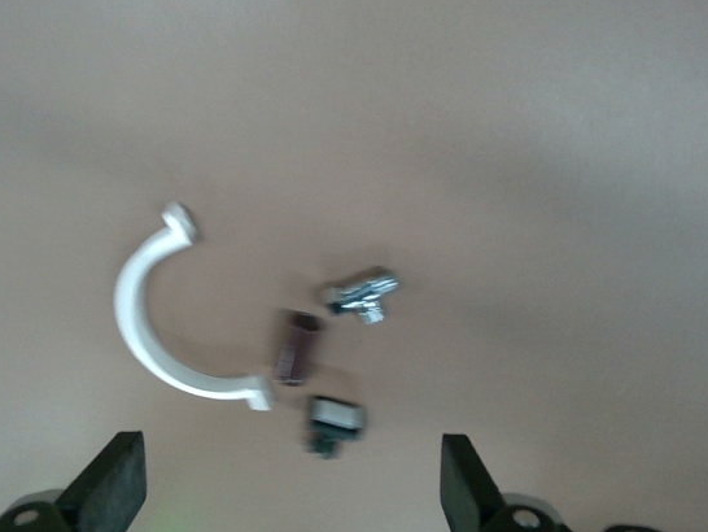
Query: Work out how far the gripper fingertips are from the silver fitting at [359, 292]. In inches, please. Leave out the unit.
Result: 10.1
Query: Does the white curved clamp at [178, 236] lie left or right of the jaws?
Result: left
Query: As viewed from the wrist camera, by how much is the white curved clamp at [178, 236] above or below the gripper's line? In inches, please.
Result: up by 2.7
